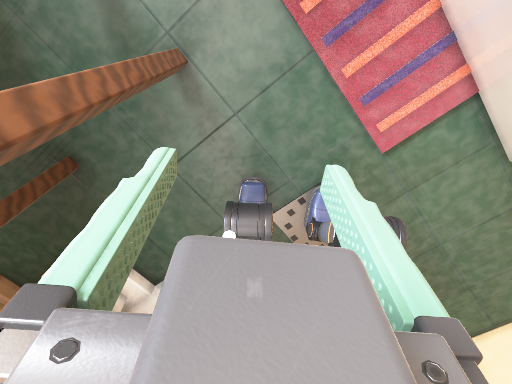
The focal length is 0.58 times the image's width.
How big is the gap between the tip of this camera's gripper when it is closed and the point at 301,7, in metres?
0.818

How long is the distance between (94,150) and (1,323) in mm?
1116

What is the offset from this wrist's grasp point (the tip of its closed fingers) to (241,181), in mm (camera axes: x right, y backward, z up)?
(-49, -910, 25)

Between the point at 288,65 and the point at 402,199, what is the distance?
2.070 ft

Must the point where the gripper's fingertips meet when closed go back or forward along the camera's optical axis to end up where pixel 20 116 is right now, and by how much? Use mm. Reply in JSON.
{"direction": "forward", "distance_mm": 123}

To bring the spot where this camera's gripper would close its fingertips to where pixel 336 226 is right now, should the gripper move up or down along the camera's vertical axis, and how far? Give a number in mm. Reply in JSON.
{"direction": "down", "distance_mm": 28}

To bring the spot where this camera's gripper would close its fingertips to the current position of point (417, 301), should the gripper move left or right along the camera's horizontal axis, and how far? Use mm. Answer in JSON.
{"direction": "right", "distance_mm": 48}

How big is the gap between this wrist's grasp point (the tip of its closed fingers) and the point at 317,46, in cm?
81.9

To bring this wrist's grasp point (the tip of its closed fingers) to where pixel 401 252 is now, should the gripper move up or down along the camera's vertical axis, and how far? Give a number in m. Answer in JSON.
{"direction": "down", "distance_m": 0.033}

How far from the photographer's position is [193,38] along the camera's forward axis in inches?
34.41

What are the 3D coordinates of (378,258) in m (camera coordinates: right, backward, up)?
(0.041, -0.101, -0.022)

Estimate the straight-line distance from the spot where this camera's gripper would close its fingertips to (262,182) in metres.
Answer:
0.903

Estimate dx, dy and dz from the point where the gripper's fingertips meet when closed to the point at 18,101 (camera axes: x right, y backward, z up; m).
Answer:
(-0.231, -0.132, 0.077)

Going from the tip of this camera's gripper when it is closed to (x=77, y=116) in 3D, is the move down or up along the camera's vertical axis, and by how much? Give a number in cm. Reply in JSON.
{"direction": "up", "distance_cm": 8.0}

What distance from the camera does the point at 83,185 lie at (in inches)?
43.82

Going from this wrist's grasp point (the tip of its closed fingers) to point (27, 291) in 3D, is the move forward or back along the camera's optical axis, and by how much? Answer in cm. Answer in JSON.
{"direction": "back", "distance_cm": 9.7}

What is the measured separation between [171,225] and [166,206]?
8.7cm

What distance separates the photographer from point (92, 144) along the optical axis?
103.6 centimetres

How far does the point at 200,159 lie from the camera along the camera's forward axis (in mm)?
1053

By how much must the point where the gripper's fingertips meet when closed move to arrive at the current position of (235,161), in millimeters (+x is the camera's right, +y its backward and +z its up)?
(-68, -886, 94)
